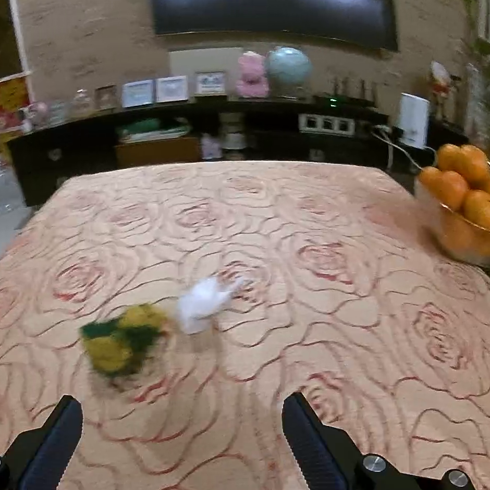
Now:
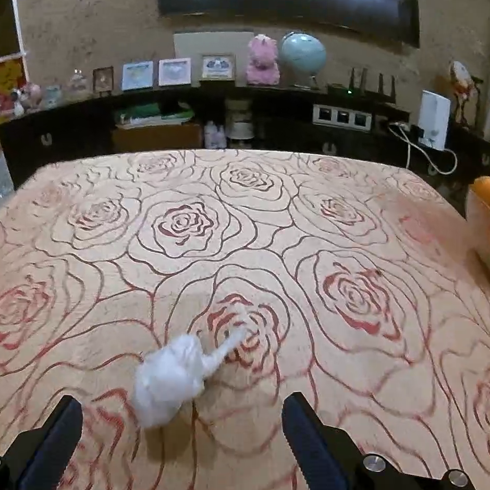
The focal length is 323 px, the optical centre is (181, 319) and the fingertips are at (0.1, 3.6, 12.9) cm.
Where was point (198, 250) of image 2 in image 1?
[208, 235]
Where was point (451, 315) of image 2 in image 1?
[397, 269]
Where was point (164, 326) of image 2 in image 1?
[188, 283]
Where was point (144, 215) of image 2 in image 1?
[165, 213]
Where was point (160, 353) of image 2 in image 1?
[187, 299]
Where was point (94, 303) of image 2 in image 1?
[136, 272]
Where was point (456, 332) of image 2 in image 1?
[400, 280]
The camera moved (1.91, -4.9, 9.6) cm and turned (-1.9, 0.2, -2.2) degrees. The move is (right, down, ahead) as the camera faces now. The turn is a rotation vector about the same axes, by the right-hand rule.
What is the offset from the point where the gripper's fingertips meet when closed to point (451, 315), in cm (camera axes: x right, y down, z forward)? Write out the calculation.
Match in image 1: (397, 269)
Lens distortion: too large to triangulate
Depth ≈ 18.6 cm
Right of the camera ≈ 21.0 cm
Down from the camera ≈ -0.3 cm
Offset = (right, down, depth) - fingertips = (21.0, -0.3, 18.6) - (0.1, 3.6, 12.9) = (20.9, -3.9, 5.7) cm
Would closing now pinch that exact spot? no
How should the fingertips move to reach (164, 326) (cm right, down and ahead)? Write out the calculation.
Match in image 1: (188, 283)
Lens distortion: small
With the camera's turn undone = (188, 283) rotated by (1.9, -0.2, 2.2) degrees = (188, 272)
Disparity in y = 272 - 326 = -54 px
Pixels from centre = 272 - 319 = -47 px
Depth = (focal length × move down - pixels from centre × move ahead) / disparity = (323 × (-4.9) - (-47) × 9.6) / (-54) = (-1582.7 - (-451.2)) / (-54) = -1131.5 / (-54) = 21.0 cm
Right of the camera = (x - centre x) × depth / focal length = (164 - 181) × 21.0 / 323 = -1.1 cm
Down from the camera = (y - centre y) × depth / focal length = (326 - 319) × 21.0 / 323 = 0.5 cm
Offset = (right, down, depth) - fingertips = (-1.1, 0.5, 21.0) - (0.1, 3.6, 12.9) = (-1.2, -3.1, 8.1) cm
Would closing now pinch that exact spot? no
